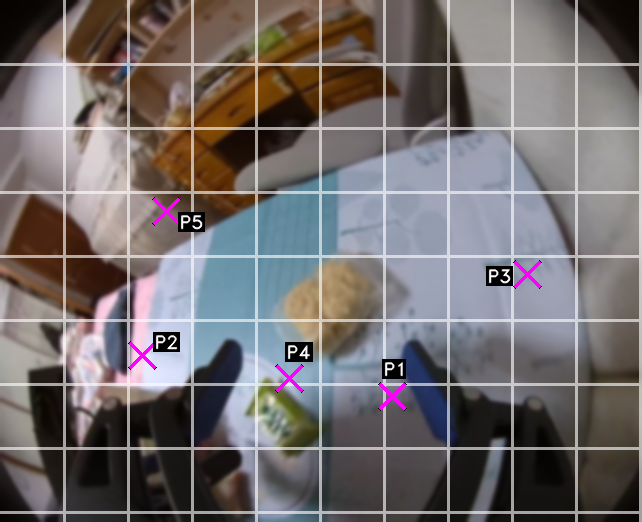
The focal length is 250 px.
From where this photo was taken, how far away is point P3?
5.5 inches
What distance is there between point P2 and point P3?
39.3 inches
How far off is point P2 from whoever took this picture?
26.4 inches
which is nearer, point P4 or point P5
Point P4
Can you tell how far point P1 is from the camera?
6.5 inches
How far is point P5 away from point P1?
57.6 inches
